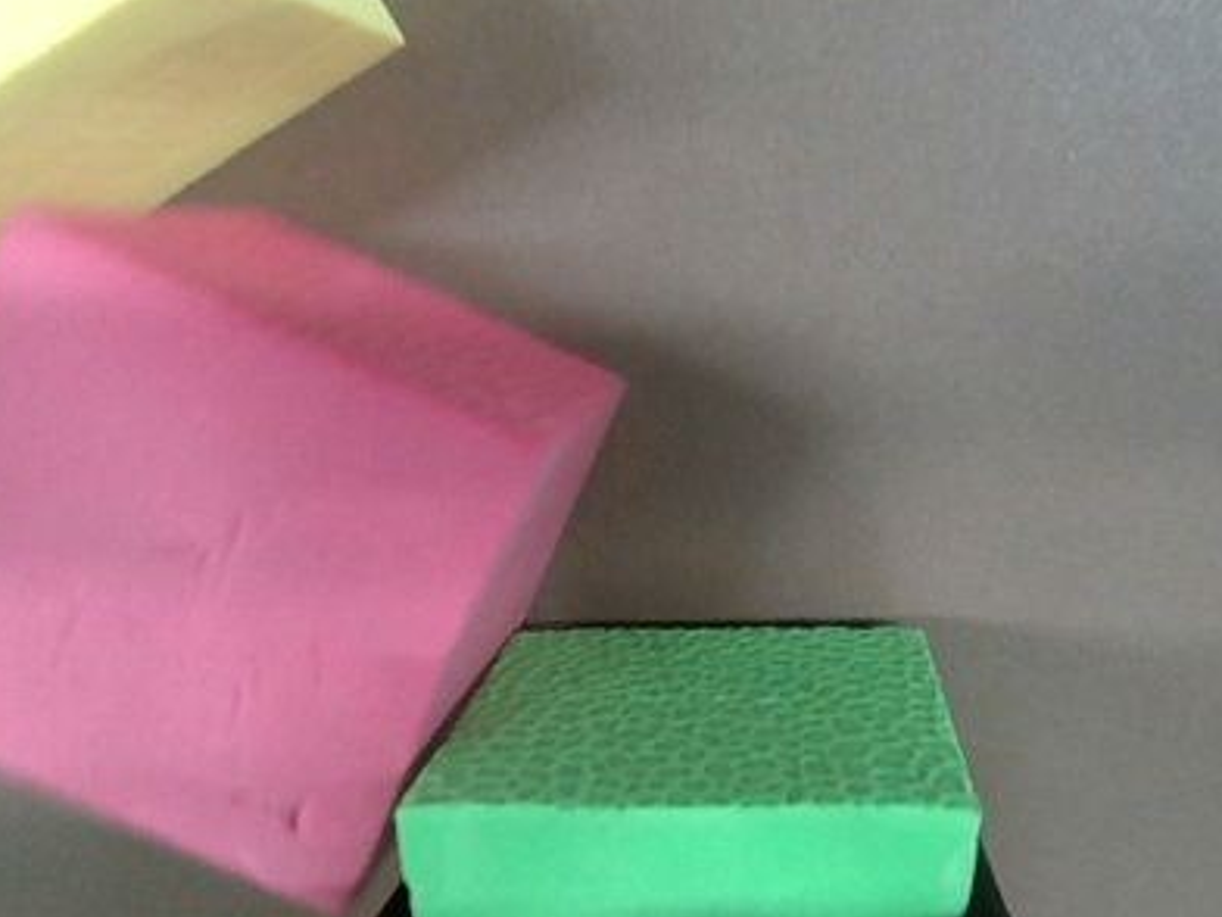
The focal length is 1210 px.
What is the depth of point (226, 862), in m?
0.129
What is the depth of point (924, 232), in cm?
17.6
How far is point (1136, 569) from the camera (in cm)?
18.3
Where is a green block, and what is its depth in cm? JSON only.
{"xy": [693, 840], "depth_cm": 11.7}
